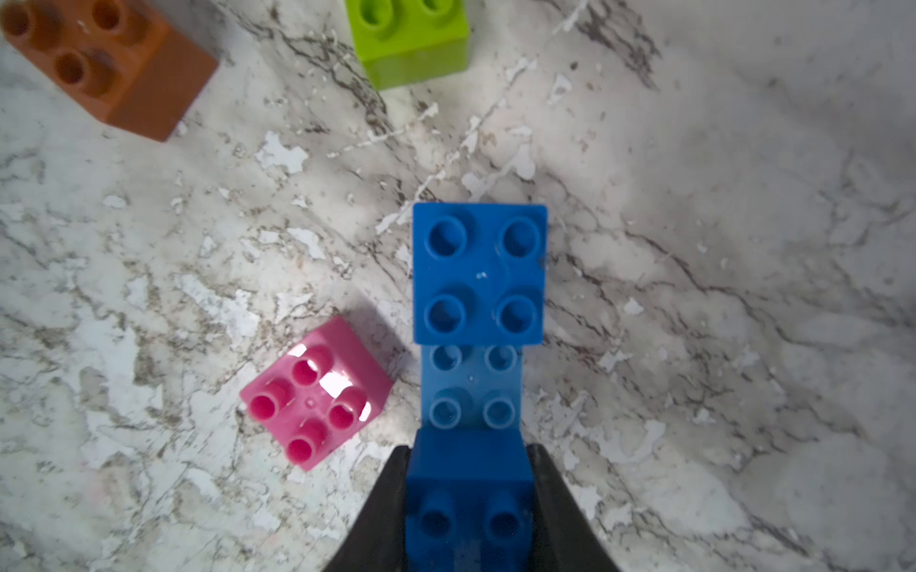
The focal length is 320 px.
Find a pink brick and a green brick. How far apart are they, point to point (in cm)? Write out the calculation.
Pink brick: pixel (313, 392), depth ≈ 9.9 cm
Green brick: pixel (411, 36), depth ≈ 8.8 cm
Gap across the image ≈ 10.0 cm
Depth gap = 9.9 − 8.8 = 1.1 cm
Total distance = √(gap across the image² + depth gap²) = √(10.0² + 1.1²) = 10.1 cm
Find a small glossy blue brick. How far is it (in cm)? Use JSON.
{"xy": [478, 245], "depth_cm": 7.7}
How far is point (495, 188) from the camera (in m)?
0.112
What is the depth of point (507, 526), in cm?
7.6
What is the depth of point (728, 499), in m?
0.128
